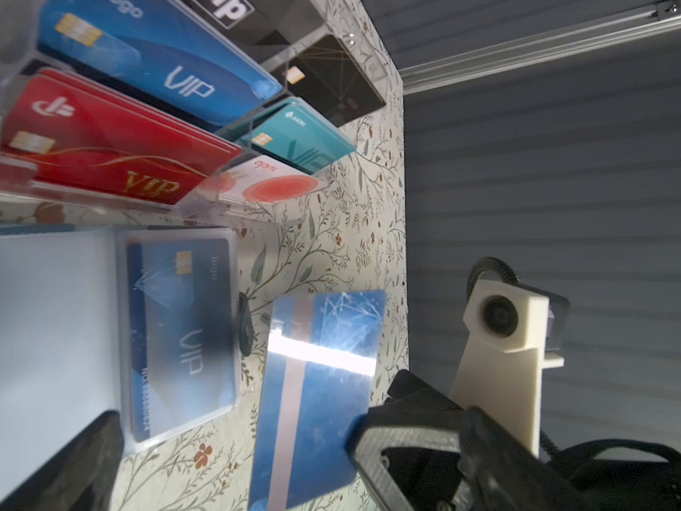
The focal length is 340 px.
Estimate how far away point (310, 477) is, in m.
0.139
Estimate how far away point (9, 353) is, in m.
0.120
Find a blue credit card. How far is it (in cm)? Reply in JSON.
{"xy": [110, 21], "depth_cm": 10.8}
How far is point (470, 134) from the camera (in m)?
0.704
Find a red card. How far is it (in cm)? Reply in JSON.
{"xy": [97, 145], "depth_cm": 12.8}
